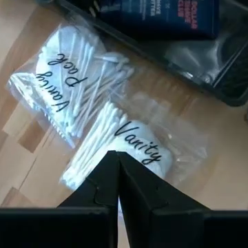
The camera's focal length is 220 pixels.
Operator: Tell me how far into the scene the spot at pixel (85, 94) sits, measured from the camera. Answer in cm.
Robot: 19.7
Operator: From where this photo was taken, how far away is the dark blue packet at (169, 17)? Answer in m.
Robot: 0.197
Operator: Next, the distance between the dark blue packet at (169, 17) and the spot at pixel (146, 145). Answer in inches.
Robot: 4.4
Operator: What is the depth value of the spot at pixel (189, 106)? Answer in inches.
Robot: 8.1
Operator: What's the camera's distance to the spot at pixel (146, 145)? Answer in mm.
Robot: 184
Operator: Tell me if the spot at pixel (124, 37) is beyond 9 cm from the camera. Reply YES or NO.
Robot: YES.
